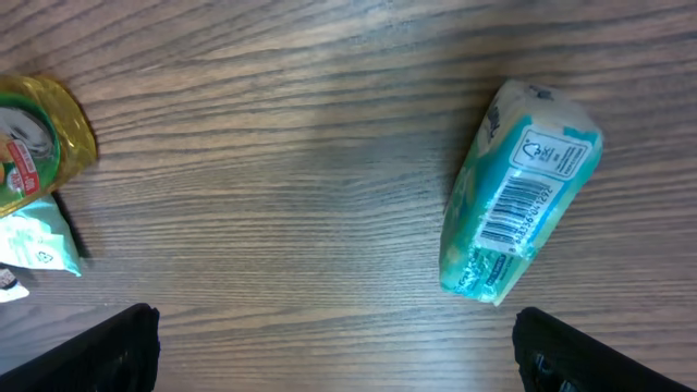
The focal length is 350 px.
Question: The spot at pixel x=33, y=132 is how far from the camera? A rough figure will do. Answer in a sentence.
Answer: The distance from the camera to the spot at pixel x=33, y=132 comes out to 173 mm.

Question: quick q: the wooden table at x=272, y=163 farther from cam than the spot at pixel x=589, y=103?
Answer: Yes.

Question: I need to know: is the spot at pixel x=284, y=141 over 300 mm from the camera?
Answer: No.

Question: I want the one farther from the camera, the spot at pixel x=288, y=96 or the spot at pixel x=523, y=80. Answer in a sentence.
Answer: In this photo, of the spot at pixel x=288, y=96 and the spot at pixel x=523, y=80, the more distant one is the spot at pixel x=288, y=96.

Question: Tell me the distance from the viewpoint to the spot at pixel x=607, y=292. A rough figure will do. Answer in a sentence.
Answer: Seen from the camera, the spot at pixel x=607, y=292 lies at a depth of 178 mm.

